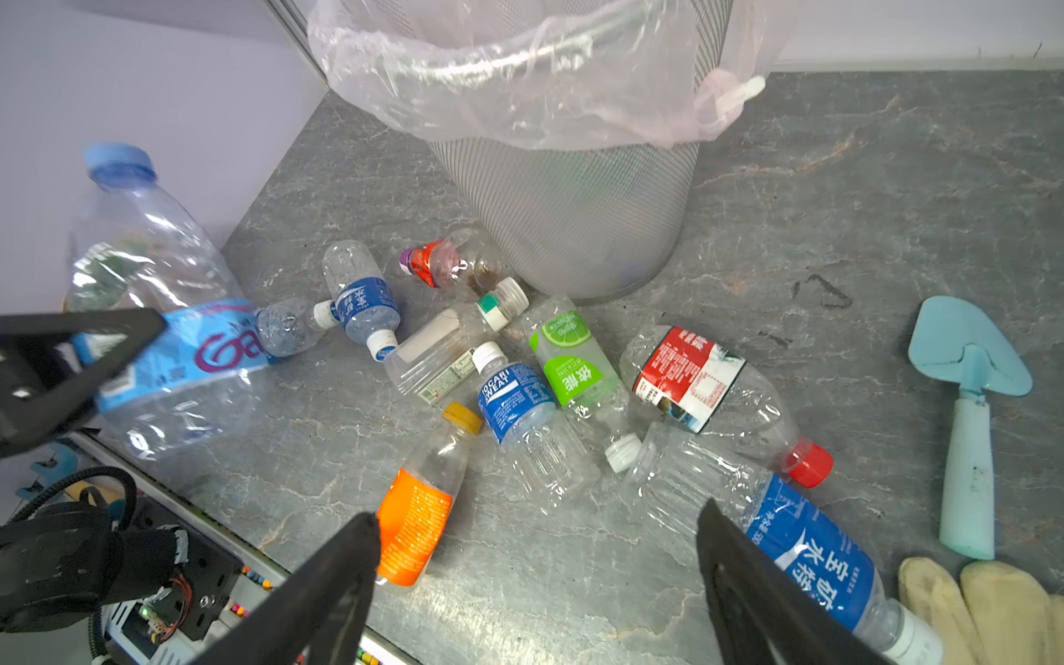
Query: If the beige glove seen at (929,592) started tipping sideways toward the orange-label bottle seen at (415,509), which side of the beige glove, right or left as the camera sees it, would need a brace?
Result: Left.
Query: Sweeping a sheet leftward across the whole view, which ends up covered first: the orange-label bottle seen at (415,509) or the beige glove?
Result: The beige glove.
